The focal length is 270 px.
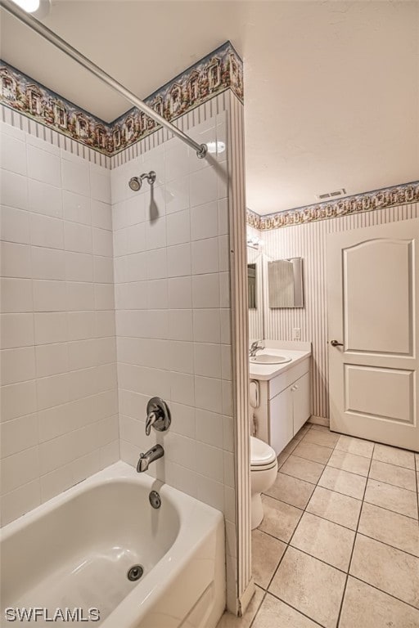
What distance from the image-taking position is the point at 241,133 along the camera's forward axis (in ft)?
3.90

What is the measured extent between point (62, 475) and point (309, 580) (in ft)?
4.32

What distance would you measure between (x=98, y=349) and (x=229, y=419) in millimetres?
848

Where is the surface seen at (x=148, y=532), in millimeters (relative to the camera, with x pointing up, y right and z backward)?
(-1094, -305, -1350)

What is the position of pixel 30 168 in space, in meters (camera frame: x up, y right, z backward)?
(0.67, -0.82, -1.24)

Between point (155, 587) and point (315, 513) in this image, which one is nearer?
point (155, 587)

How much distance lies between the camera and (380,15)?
3.33 feet

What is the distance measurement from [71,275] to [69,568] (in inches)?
54.9

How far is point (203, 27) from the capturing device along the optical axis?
1043mm

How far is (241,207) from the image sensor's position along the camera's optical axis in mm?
1183

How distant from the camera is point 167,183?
132cm

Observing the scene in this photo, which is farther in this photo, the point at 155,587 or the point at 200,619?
the point at 200,619

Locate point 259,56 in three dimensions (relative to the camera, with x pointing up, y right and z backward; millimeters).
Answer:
(1111, 217, -1166)

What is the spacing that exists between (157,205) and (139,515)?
62.6 inches

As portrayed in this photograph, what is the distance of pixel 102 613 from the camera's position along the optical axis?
1097mm

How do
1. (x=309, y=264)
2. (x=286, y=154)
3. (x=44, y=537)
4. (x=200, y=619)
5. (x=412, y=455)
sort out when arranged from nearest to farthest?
(x=200, y=619) < (x=44, y=537) < (x=286, y=154) < (x=412, y=455) < (x=309, y=264)

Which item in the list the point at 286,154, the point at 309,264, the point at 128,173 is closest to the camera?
the point at 128,173

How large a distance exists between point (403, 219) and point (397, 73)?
152 centimetres

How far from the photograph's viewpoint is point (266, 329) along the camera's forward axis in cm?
317

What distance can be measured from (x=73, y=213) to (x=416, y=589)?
8.09 ft

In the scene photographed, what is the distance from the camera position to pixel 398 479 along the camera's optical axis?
202 centimetres

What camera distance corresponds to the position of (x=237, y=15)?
100 cm

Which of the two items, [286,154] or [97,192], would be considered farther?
[286,154]
